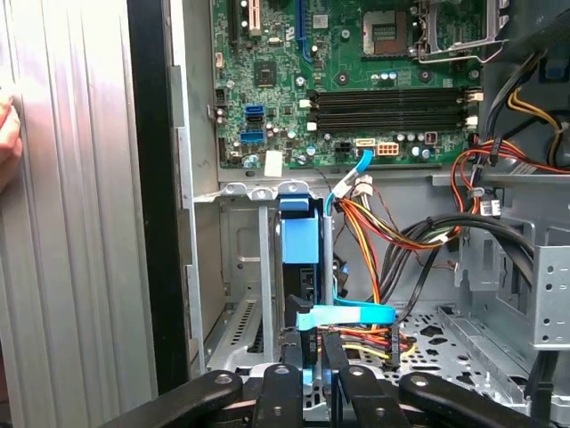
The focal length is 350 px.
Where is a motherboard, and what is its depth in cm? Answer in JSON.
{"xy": [323, 82], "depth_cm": 33.0}
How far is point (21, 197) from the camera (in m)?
0.382
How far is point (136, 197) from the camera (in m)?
0.375
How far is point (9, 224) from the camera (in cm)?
38.7
